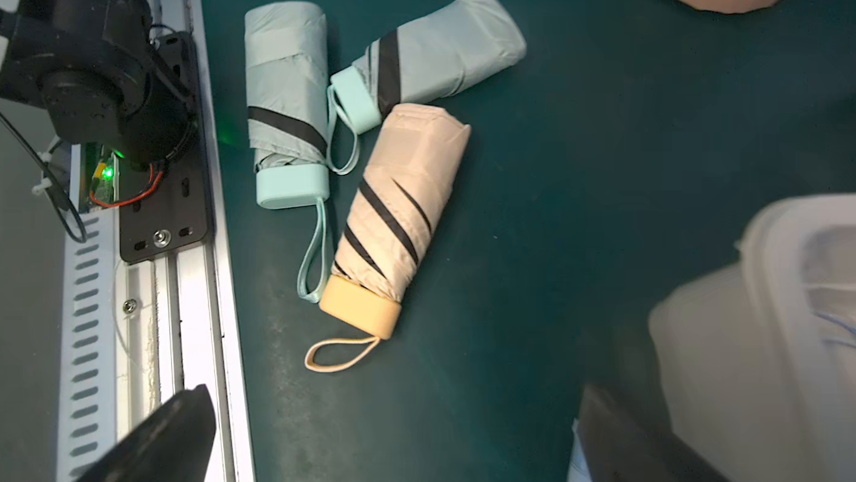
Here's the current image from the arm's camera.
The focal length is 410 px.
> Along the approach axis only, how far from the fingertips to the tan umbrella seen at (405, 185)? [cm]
19.4 cm
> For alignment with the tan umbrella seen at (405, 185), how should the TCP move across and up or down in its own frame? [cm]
right 0.4 cm, down 3.8 cm
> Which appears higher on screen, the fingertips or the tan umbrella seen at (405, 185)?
the tan umbrella seen at (405, 185)
